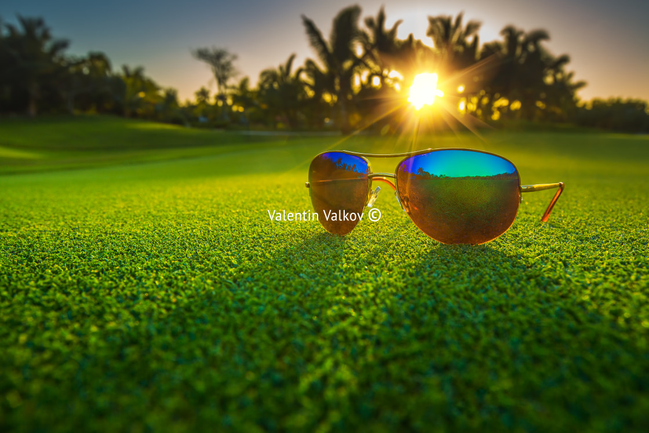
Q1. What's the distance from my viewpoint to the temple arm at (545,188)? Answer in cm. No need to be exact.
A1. about 21 cm

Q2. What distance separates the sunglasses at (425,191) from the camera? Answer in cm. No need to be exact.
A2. about 23 cm

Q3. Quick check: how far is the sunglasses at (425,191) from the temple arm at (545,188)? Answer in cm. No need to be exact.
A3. about 6 cm

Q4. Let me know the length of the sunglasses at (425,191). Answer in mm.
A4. about 153 mm

